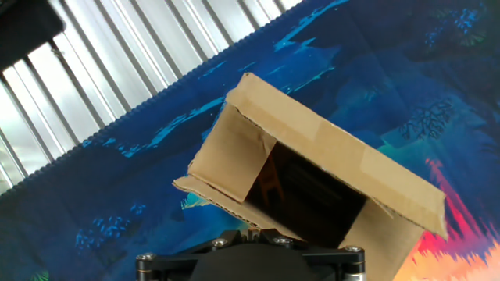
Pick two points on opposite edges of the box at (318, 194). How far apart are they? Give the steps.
Physical size ≈ 20.6 cm
Edges: (212, 129), (410, 251)
Size in the image = √((410 − 212)² + (251 − 129)²) = 233 px
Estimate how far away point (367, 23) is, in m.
0.460
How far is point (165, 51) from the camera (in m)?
0.462
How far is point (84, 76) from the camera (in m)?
0.462
